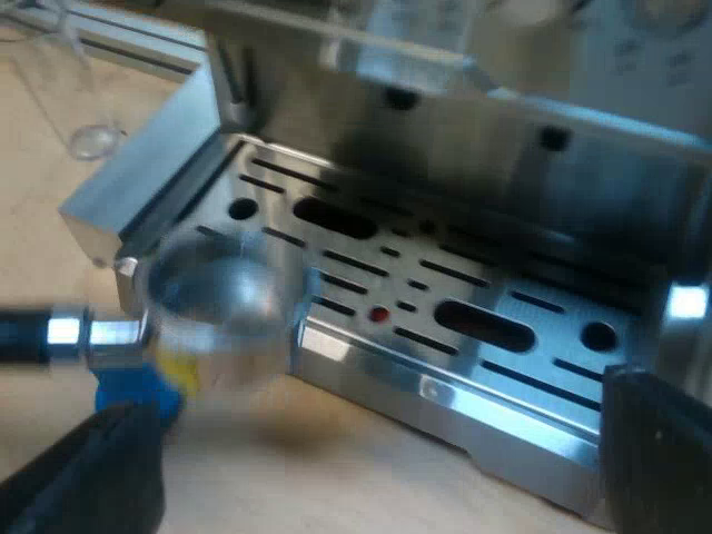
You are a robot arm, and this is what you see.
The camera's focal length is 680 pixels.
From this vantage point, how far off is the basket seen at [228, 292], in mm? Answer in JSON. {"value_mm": 255}
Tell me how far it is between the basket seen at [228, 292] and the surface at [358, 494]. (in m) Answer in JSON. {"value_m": 0.166}
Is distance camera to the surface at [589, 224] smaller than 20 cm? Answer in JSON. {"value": false}
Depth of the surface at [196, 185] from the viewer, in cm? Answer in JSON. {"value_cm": 44.3}
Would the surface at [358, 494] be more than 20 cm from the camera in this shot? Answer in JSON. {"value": true}
